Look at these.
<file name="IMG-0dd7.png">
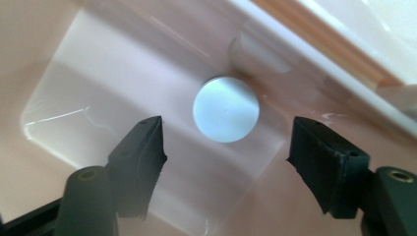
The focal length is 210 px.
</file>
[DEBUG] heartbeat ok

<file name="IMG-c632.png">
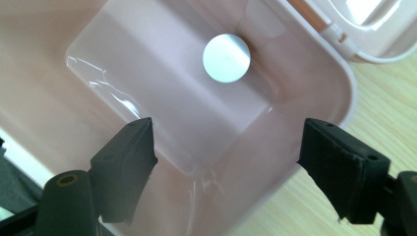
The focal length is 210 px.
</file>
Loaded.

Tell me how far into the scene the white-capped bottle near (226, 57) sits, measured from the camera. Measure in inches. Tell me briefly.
Somewhere near 7.1 in.
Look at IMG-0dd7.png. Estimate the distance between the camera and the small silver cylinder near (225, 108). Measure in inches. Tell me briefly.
Roughly 5.1 in.
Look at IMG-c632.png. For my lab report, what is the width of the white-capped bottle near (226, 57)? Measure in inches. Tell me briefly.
Something like 1.6 in.
